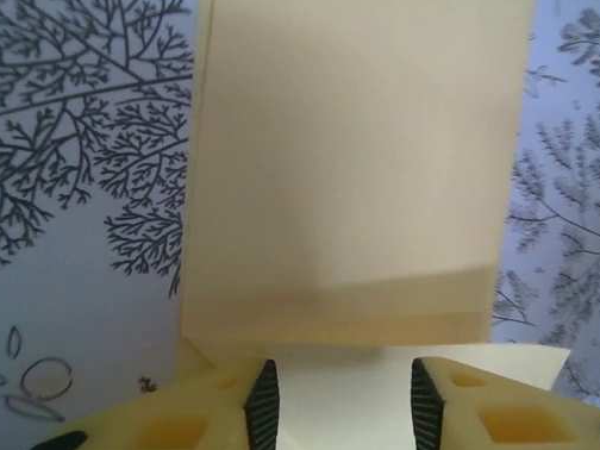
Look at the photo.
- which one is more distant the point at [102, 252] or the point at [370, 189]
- The point at [370, 189].
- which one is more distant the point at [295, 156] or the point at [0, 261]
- The point at [295, 156].
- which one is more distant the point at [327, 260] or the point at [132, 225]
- The point at [327, 260].
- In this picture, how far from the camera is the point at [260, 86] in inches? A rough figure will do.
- 4 inches.
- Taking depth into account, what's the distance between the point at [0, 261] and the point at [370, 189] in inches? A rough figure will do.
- 3 inches.
